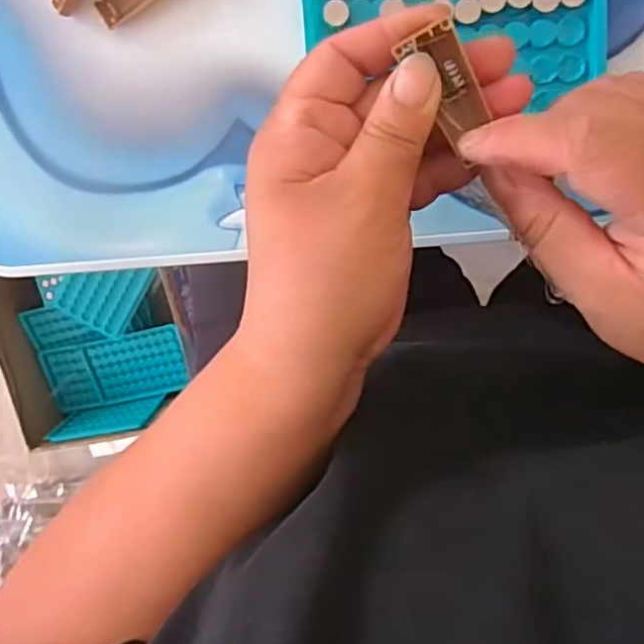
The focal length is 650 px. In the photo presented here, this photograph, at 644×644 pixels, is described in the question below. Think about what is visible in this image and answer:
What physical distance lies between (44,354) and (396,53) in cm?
75.2

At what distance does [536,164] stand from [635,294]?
0.05 m

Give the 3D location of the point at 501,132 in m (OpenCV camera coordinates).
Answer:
(0.056, -0.060, 0.199)

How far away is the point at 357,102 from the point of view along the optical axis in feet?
0.73

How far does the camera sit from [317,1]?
27.8 cm

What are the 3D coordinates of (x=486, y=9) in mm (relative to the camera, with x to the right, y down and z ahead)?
(72, -137, 271)

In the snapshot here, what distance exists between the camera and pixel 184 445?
0.24 metres

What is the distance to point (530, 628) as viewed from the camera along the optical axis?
0.19 m

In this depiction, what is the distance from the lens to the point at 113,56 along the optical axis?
0.30 metres

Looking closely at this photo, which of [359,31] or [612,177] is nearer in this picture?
[612,177]

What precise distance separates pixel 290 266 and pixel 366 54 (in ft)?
0.26

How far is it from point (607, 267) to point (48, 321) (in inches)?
29.70

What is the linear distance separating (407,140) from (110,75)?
0.17 metres

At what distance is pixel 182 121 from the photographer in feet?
1.01

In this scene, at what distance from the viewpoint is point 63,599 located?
0.872 feet

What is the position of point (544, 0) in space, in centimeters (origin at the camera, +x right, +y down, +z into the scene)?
(9.6, -14.0, 26.8)

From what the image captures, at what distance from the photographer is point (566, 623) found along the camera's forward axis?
0.19 m

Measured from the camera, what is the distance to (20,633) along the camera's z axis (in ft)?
0.89

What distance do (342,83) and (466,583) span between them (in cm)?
16.2
